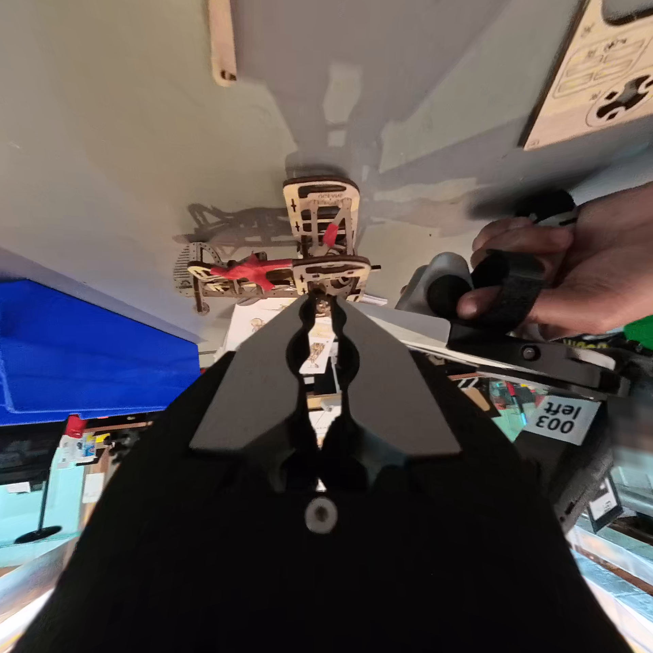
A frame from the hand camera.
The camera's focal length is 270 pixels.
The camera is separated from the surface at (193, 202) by 16cm.
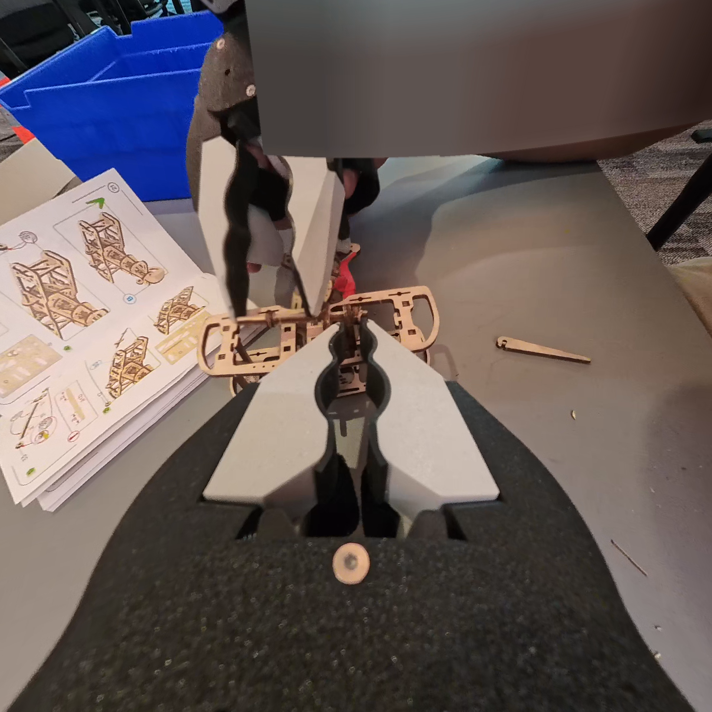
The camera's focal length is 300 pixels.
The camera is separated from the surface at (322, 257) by 14cm.
